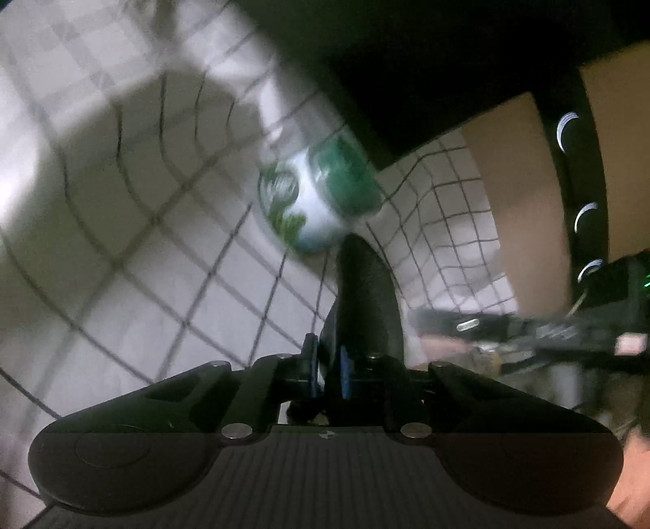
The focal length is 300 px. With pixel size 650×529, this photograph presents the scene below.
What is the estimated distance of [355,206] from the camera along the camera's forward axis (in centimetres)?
21.1

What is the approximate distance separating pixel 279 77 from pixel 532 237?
17.09 inches

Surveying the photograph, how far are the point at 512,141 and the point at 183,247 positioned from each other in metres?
0.40

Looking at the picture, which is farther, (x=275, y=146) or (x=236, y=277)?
(x=275, y=146)

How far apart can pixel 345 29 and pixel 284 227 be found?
156mm

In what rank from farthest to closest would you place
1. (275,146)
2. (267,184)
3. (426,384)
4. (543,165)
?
(543,165)
(275,146)
(267,184)
(426,384)

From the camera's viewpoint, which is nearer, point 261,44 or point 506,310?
point 261,44

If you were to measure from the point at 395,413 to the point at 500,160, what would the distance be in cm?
39.6

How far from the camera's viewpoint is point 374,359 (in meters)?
0.10

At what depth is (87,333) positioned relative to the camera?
0.10 meters

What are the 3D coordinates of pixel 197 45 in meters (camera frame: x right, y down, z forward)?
(-0.120, -0.208, 0.209)

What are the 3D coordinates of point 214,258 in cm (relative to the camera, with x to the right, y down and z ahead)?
(-7.1, -0.6, 18.6)

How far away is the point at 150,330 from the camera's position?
0.13m

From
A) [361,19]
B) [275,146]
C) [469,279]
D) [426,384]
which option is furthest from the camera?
[469,279]

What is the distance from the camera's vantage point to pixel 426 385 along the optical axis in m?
0.09

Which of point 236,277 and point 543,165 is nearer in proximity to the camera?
point 236,277

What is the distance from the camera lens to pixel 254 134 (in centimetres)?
25.0

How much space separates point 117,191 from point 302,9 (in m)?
0.17

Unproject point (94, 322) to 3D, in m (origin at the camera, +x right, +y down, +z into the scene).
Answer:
(-0.106, 0.025, 0.108)

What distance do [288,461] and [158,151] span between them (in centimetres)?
18.3

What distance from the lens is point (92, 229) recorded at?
0.12 meters

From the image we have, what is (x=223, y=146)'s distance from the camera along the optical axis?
221 mm

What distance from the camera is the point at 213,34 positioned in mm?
213
